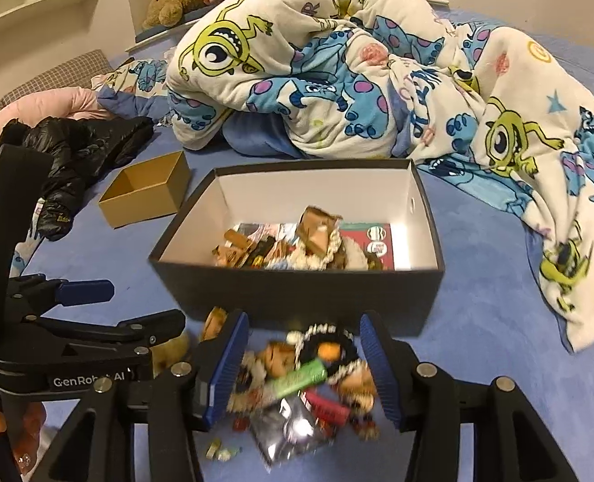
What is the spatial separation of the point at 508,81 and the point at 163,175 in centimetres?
84.3

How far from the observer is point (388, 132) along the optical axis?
1.715 ft

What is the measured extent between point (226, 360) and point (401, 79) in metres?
0.596

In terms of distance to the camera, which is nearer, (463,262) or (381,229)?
(463,262)

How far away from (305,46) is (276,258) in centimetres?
47.3

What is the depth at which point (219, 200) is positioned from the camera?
439 millimetres

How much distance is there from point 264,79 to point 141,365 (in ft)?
1.927

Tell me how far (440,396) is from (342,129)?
1.807ft

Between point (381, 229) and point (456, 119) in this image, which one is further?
point (456, 119)

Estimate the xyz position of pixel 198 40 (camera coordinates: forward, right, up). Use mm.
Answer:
(454, -213, 430)

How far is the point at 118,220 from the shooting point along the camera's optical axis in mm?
549

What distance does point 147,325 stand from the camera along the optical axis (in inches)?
5.38

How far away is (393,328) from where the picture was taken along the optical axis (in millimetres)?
279

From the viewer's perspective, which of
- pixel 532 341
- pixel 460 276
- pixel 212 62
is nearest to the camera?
pixel 532 341

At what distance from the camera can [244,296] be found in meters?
0.277

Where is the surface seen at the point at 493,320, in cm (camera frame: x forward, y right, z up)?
(27.4, 24.7, -10.0)

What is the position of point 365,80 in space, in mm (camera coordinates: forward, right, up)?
(506, 143, 342)

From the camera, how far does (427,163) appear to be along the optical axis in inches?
20.97

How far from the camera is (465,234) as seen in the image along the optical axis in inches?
15.23

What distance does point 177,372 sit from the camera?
0.246 ft

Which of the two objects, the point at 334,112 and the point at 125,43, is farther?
the point at 125,43

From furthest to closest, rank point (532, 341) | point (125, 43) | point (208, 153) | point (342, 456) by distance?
point (125, 43), point (208, 153), point (532, 341), point (342, 456)

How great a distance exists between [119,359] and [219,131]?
719 millimetres
